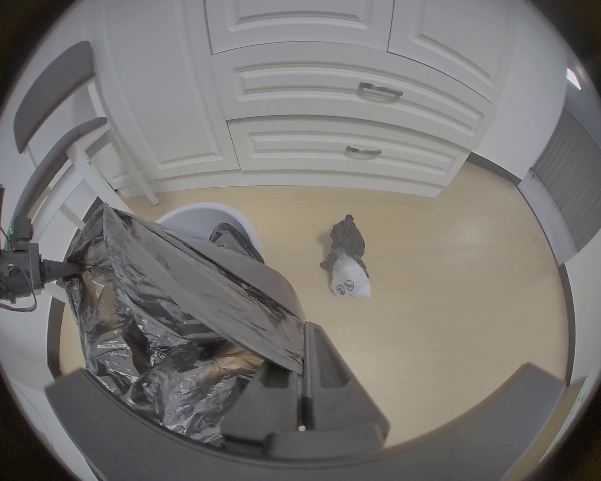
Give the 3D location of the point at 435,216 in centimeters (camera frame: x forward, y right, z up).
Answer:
(52.1, 52.7, 9.5)

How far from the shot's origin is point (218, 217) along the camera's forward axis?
229mm

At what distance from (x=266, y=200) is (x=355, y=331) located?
48.0 centimetres

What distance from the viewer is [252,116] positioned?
0.356 m

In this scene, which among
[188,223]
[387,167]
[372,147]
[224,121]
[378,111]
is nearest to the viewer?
[188,223]

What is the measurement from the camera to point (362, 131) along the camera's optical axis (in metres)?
0.387

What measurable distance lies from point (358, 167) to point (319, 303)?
435mm

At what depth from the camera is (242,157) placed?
0.479 metres

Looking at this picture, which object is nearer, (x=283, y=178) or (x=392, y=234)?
(x=392, y=234)

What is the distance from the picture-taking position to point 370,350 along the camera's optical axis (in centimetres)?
31.3

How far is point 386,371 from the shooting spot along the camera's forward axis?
0.933 feet

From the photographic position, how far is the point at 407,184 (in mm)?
533

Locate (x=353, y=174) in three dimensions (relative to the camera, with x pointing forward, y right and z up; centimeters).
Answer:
(53.0, 18.5, 23.1)

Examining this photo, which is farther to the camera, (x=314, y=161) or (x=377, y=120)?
(x=314, y=161)

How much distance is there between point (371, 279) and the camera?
0.404m

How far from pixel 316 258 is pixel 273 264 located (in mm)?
118

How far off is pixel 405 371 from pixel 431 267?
0.308m

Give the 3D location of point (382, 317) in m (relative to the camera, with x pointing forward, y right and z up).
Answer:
(0.353, 0.203, -0.187)

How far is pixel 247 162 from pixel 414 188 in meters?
0.630

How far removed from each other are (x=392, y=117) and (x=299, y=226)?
1.340 ft

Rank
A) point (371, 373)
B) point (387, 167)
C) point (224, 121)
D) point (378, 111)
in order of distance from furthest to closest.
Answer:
1. point (387, 167)
2. point (224, 121)
3. point (378, 111)
4. point (371, 373)

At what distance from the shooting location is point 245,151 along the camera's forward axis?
1.508 feet

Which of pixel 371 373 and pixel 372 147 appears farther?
pixel 372 147
